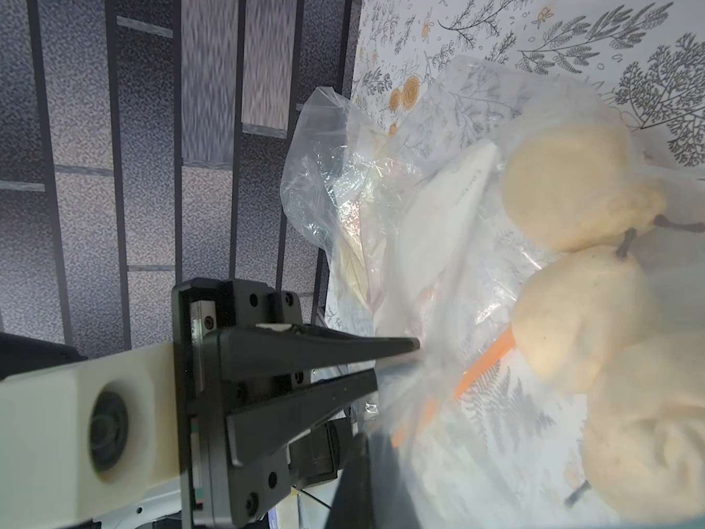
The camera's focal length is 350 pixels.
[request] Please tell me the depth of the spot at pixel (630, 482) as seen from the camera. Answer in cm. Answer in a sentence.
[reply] In this image, the depth of the spot at pixel (630, 482) is roughly 15.4 centimeters.
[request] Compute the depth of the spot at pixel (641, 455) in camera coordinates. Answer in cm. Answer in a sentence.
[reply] Looking through the camera, the spot at pixel (641, 455) is about 15.0 centimeters away.
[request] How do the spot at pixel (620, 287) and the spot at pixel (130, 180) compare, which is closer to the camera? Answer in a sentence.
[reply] Of the spot at pixel (130, 180) and the spot at pixel (620, 287), the one nearer the lens is the spot at pixel (620, 287).
